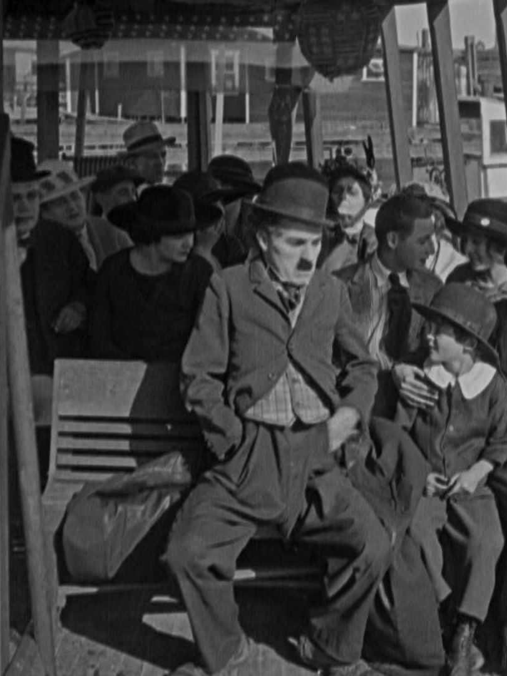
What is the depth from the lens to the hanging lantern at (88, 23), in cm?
913.3
